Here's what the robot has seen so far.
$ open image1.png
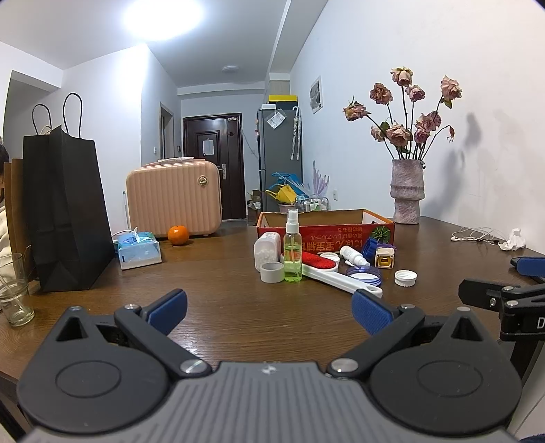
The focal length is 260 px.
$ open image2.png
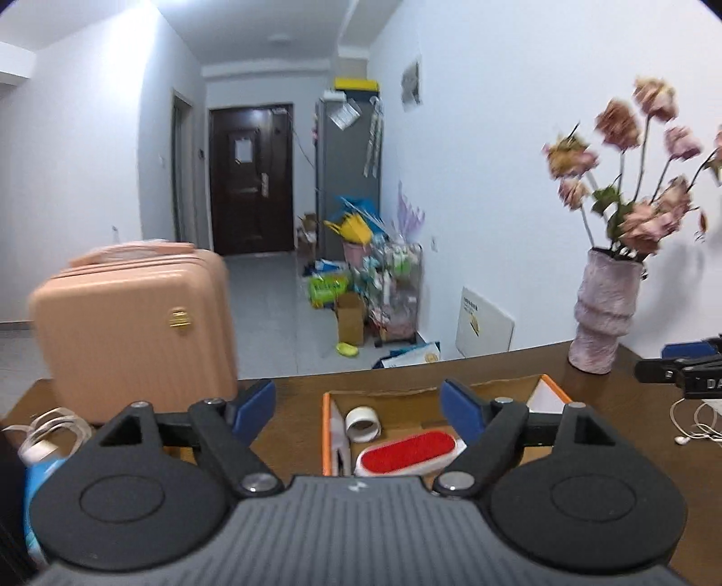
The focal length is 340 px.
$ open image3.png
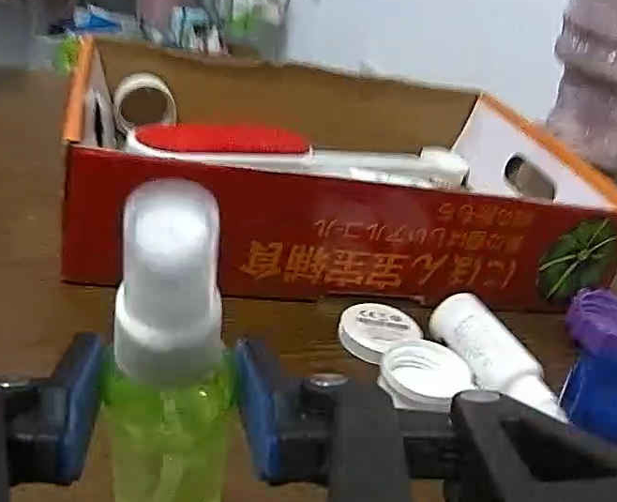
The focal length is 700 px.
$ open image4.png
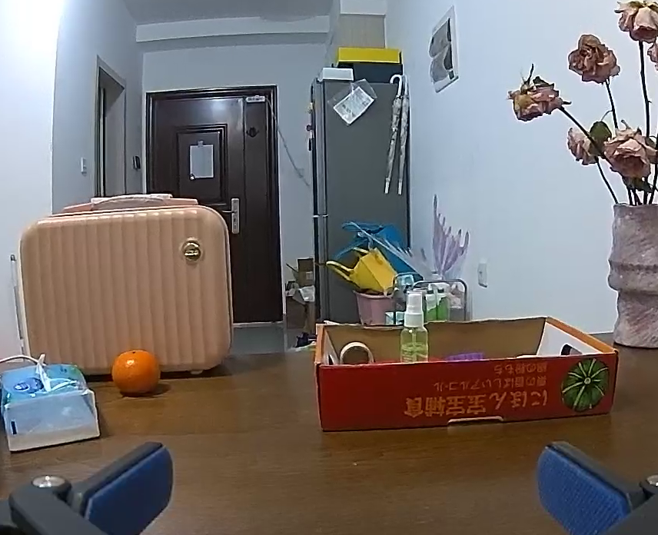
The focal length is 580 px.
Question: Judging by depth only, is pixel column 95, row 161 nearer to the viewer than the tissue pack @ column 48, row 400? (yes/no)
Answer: No.

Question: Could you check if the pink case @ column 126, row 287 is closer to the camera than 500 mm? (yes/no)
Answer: No.

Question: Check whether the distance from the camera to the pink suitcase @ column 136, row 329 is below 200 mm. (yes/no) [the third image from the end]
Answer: No.

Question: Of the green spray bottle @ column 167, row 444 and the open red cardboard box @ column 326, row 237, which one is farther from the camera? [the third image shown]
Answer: The open red cardboard box.

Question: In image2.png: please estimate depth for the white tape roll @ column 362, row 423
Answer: About 431 mm.

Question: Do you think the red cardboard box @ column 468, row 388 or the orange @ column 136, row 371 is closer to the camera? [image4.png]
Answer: The red cardboard box.

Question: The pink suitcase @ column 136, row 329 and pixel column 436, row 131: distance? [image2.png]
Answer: About 1819 mm.

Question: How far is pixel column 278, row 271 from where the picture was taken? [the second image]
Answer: About 3841 mm.

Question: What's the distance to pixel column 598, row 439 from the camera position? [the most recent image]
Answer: About 505 mm.

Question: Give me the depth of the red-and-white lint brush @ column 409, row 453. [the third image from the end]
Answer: About 372 mm.

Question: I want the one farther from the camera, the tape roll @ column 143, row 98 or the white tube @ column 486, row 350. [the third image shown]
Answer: The tape roll.

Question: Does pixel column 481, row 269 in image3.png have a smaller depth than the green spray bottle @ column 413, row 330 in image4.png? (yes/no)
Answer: Yes.

